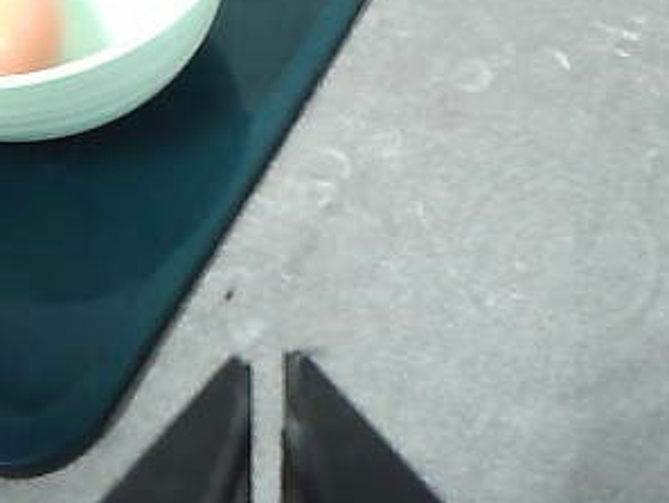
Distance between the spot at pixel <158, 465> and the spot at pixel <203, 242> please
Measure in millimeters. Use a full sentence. Taking depth into account, the spot at pixel <158, 465> and the spot at pixel <203, 242> are 209 millimeters apart.
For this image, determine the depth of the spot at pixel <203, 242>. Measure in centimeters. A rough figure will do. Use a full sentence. The range from the camera to the spot at pixel <203, 242> is 30 centimeters.
